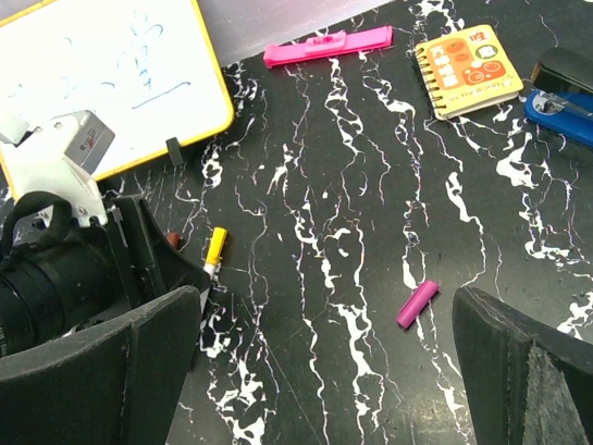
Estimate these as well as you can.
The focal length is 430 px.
1. If you flipped this picture across its horizontal axis, on which side of the magenta-purple pen cap @ (x=427, y=291) would the yellow cap @ (x=219, y=234) be: left or right?
Left.
2. The magenta-purple pen cap @ (x=427, y=291) would end up on which side, right or left, if the picture were turned through 360°?
Right.
